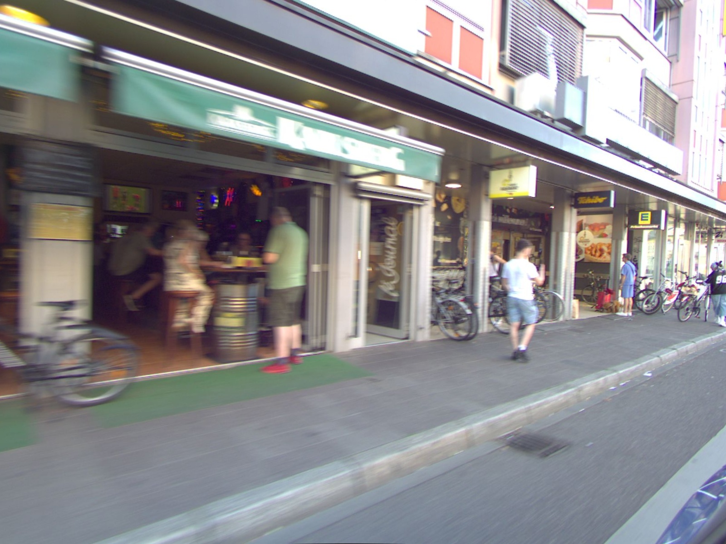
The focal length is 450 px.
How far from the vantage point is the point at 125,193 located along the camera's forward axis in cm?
1140

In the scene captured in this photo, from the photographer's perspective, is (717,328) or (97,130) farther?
(717,328)

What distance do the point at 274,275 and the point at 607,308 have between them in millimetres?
11133

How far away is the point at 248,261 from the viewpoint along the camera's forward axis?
541 cm

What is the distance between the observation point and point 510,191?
7962mm

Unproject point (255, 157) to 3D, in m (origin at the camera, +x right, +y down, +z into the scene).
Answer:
(-1.26, -1.29, 5.24)

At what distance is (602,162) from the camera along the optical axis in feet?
29.8

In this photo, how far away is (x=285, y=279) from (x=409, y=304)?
282 cm

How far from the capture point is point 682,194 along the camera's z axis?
1291 centimetres

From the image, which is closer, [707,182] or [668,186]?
[668,186]

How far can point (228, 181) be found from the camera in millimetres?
11453

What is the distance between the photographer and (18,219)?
306 inches

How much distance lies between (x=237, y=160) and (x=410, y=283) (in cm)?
344

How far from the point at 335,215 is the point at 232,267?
160 cm

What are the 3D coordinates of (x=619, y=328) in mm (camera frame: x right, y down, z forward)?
(5484, 1166, 9854)

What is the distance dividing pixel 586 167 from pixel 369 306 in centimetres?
497

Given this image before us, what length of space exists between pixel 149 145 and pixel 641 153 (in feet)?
34.1

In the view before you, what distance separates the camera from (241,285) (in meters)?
5.35

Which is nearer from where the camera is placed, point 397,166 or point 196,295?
point 397,166

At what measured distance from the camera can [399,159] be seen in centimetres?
432

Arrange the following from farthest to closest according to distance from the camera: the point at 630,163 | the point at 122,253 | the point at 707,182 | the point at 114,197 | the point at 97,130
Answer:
the point at 707,182
the point at 114,197
the point at 630,163
the point at 122,253
the point at 97,130

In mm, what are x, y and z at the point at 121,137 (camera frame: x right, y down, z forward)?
(-2344, -1255, 4292)

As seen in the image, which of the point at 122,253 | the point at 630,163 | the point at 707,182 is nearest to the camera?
the point at 122,253
